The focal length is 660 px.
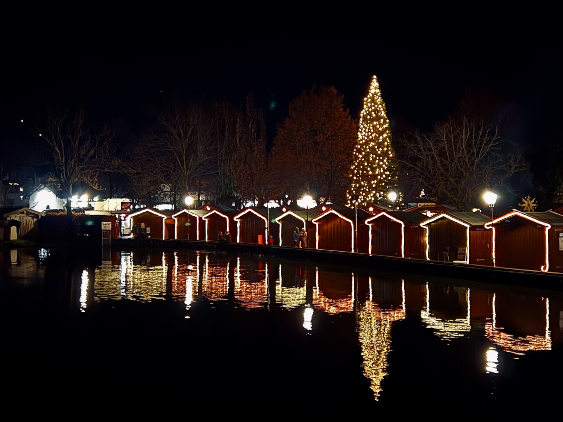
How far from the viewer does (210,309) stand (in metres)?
20.0

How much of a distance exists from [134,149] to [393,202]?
3179 cm

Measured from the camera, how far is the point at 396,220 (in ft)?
112

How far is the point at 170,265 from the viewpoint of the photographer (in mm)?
35156

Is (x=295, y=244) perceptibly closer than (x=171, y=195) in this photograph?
Yes

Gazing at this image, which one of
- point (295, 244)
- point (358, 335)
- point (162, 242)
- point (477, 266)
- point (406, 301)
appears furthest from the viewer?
point (162, 242)

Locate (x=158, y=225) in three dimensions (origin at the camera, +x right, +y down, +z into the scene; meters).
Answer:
(-10.31, 1.23, 55.14)

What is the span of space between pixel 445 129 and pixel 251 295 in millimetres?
34149

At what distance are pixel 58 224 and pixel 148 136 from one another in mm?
14898

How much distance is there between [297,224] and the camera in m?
43.9

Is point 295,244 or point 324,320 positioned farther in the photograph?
point 295,244

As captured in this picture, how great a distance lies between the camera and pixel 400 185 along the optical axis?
70.9m

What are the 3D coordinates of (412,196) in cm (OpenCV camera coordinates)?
(1526, -167, 7759)

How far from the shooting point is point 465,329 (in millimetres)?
17194

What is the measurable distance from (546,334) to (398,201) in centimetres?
4408

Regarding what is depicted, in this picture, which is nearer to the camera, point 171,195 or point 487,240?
point 487,240

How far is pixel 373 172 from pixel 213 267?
22566 millimetres

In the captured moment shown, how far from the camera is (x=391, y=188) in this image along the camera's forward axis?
62.6 m

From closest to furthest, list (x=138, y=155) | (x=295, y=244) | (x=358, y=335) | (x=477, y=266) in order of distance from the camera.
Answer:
(x=358, y=335) → (x=477, y=266) → (x=295, y=244) → (x=138, y=155)

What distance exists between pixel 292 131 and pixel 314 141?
1.98m

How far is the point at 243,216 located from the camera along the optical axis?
48.6 metres

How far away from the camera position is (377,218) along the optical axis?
35.6m

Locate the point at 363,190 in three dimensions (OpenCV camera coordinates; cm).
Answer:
(657, -163, 5348)
